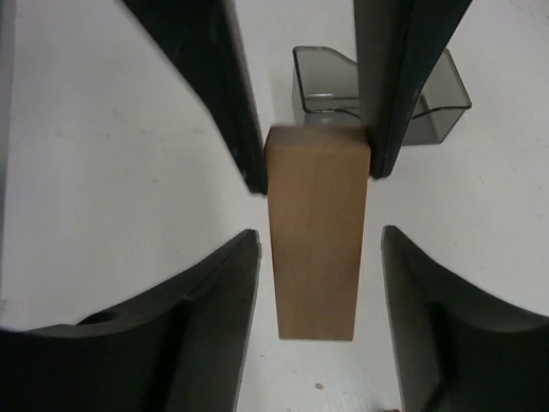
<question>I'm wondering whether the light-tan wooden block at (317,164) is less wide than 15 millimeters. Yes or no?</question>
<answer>No.</answer>
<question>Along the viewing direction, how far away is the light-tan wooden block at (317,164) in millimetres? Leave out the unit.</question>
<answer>122</answer>
